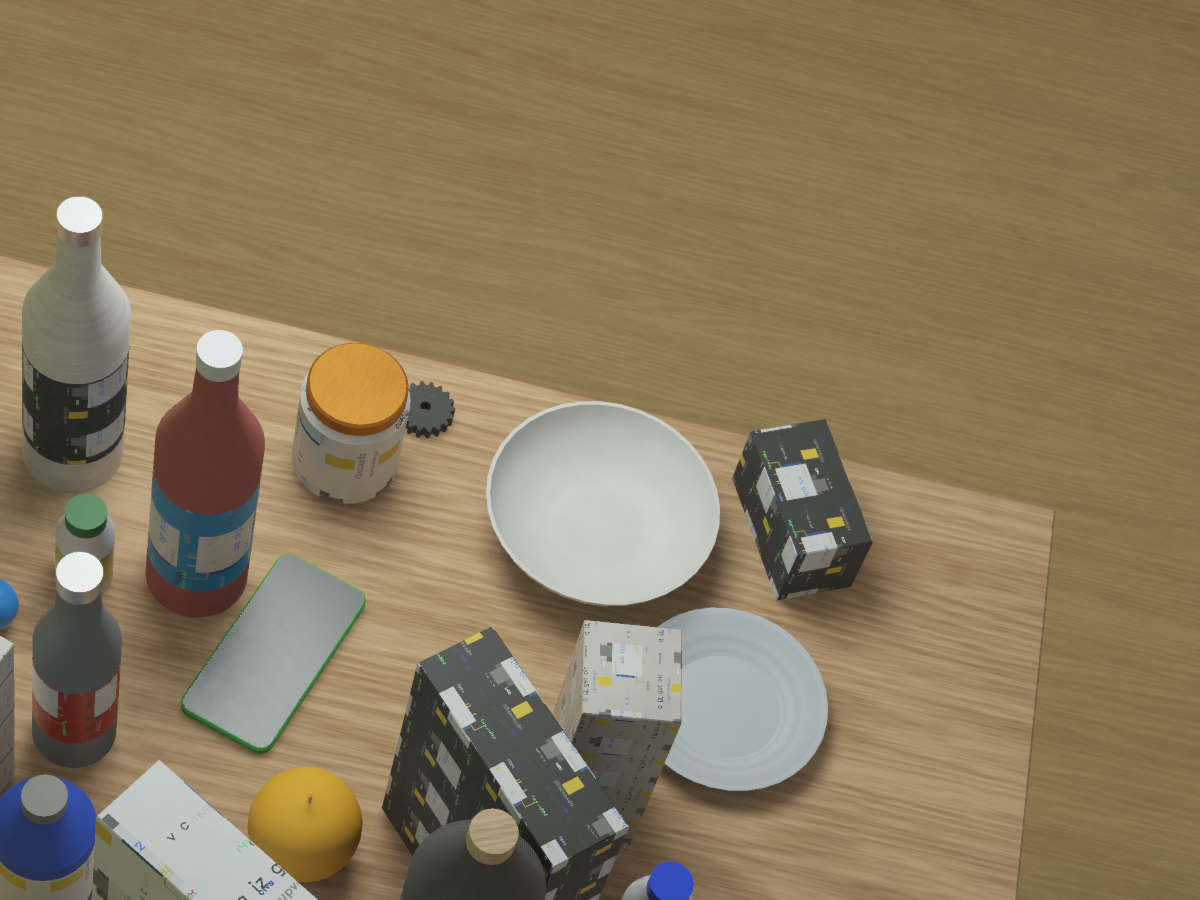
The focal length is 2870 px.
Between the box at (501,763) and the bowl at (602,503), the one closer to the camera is the box.
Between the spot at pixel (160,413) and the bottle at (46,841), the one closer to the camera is the bottle at (46,841).
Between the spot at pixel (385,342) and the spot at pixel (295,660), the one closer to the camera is the spot at pixel (295,660).
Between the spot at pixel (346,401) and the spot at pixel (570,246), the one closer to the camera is the spot at pixel (346,401).
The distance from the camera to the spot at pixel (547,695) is 2.14 m.
